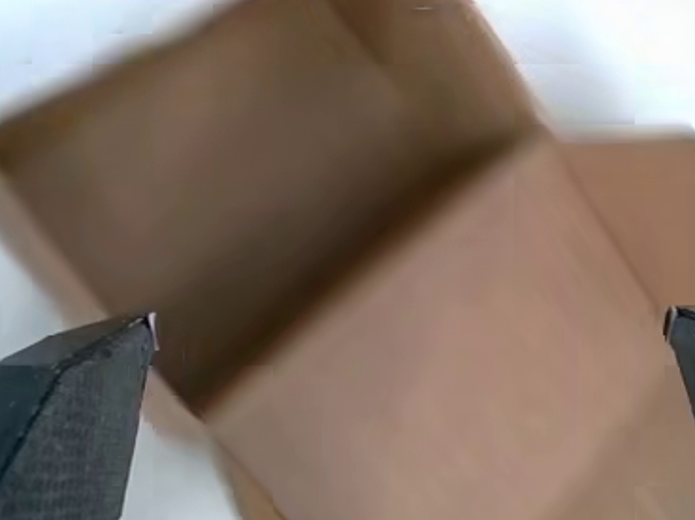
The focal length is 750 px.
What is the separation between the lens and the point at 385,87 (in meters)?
0.239

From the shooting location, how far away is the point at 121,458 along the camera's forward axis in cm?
9.1

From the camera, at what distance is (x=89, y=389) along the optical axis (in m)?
0.082

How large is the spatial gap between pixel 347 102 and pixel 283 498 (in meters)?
0.122

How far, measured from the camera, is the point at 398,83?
0.261 m

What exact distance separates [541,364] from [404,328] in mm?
44

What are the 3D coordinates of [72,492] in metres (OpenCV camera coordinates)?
(-0.028, 0.024, 0.076)

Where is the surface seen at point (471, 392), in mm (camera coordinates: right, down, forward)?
(36, 39, 216)

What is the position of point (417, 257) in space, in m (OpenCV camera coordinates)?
(0.021, -0.001, 0.221)

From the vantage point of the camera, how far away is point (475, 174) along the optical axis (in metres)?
0.234

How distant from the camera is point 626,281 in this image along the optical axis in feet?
0.756

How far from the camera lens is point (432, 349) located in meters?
0.218

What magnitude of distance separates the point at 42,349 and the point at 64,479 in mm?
19

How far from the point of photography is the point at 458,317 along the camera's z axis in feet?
0.726

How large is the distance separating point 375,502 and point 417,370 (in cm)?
3.9

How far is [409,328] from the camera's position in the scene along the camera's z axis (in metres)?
0.217
